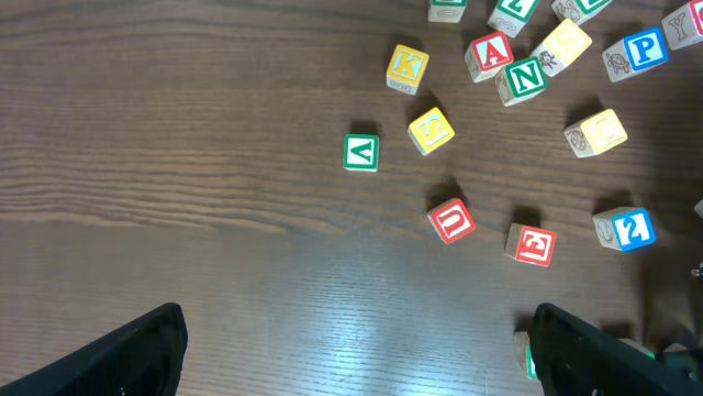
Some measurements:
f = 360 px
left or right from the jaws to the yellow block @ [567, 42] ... Right
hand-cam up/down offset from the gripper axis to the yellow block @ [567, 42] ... Up by 2.3 inches
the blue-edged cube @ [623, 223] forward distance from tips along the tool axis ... 7.4 inches
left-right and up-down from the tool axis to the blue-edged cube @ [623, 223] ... Right by 8.9 inches, down by 3.1 inches
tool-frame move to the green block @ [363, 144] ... Right by 0.3 inches, down by 1.0 inches, forward by 9.3 inches
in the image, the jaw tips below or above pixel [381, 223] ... Below
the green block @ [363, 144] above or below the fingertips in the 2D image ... Above
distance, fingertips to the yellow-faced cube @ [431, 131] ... 9.7 inches
